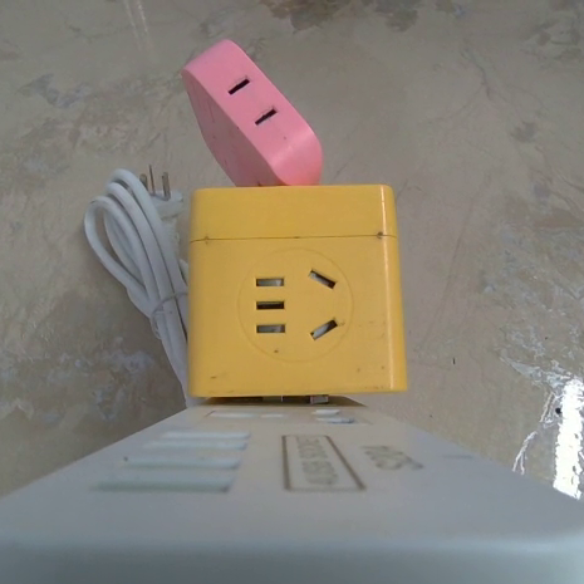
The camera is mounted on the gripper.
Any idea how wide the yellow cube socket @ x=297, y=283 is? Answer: Looks like 5.6 cm.
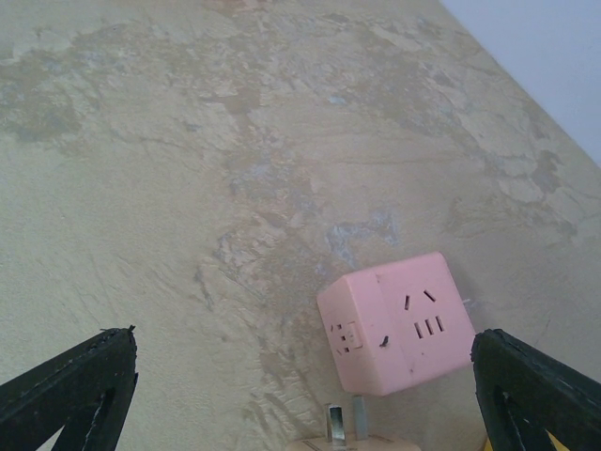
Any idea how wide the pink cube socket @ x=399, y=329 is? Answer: Looks like 7.8 cm.
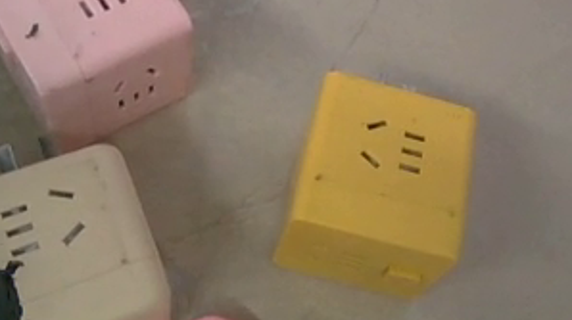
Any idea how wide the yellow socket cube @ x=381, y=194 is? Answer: Looks like 5.9 cm.
